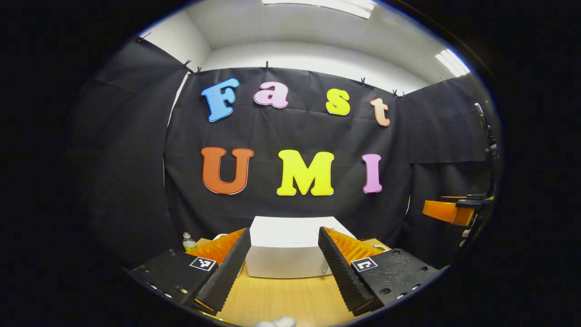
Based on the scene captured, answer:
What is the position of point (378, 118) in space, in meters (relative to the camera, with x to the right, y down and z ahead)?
(0.628, -0.383, 0.838)

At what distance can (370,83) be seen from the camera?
34.55 inches

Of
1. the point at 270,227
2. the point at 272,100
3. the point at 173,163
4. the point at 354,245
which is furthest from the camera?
the point at 272,100

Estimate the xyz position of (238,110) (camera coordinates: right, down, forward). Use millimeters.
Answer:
(-294, -366, 745)

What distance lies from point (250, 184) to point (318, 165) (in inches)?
15.36

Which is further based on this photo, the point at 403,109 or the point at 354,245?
the point at 403,109

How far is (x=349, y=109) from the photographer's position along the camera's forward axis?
838mm

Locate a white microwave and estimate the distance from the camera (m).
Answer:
[283, 255], 0.364 m

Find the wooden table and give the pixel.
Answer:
(281,300)

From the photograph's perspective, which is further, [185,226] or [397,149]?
[397,149]

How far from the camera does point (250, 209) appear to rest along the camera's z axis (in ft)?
2.358

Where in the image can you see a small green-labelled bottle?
[187, 240]

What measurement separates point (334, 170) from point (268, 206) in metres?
0.439

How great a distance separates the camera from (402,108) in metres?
0.841

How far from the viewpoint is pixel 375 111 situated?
839 millimetres

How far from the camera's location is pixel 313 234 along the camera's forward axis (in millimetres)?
456

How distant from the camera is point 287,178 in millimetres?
769

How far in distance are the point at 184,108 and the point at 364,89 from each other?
1274 mm

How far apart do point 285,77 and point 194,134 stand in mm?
695

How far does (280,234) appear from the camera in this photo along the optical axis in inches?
17.71
